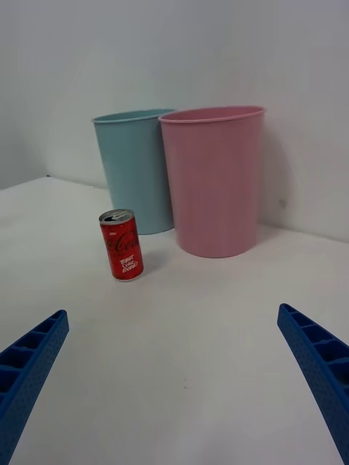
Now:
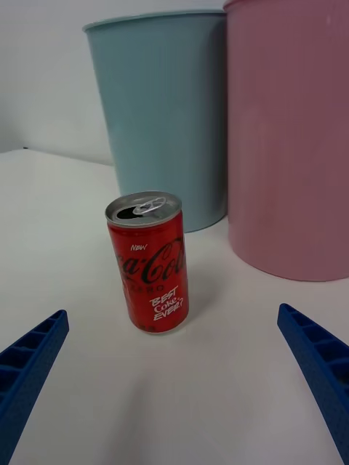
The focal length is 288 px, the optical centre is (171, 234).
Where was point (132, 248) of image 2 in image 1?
[110, 234]
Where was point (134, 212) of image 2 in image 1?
[112, 218]
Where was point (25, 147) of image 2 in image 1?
[48, 175]
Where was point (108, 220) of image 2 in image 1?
[100, 222]
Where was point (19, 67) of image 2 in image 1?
[48, 120]
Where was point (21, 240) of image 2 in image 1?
[52, 239]
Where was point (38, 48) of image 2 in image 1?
[62, 110]
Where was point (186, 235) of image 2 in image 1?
[152, 235]
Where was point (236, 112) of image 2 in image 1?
[168, 168]
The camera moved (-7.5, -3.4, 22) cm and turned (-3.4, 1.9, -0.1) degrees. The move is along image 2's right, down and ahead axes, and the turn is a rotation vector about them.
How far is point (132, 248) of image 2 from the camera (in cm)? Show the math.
In image 1: (110, 234)
Lens distortion: small
Corrected for the turn = (110, 234) rotated by (3.4, -1.9, 0.1) degrees = (100, 217)
Shift in x = 100 - 132 = -32 px
Pixels from centre = 100 - 171 = -71 px
Depth = (focal length * move right - pixels from centre * move ahead) / shift = (288 * (-7.5) - (-71) * 22) / (-32) = (-2160 - (-1562)) / (-32) = -598 / (-32) = 18.7 cm
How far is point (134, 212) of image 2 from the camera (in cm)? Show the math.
In image 1: (112, 218)
Lens distortion: small
Corrected for the turn = (112, 218) rotated by (3.4, -1.9, 0.1) degrees = (102, 200)
Shift in x = 102 - 134 = -32 px
Pixels from centre = 102 - 171 = -69 px
Depth = (focal length * move right - pixels from centre * move ahead) / shift = (288 * (-7.5) - (-69) * 22) / (-32) = (-2160 - (-1518)) / (-32) = -642 / (-32) = 20.1 cm
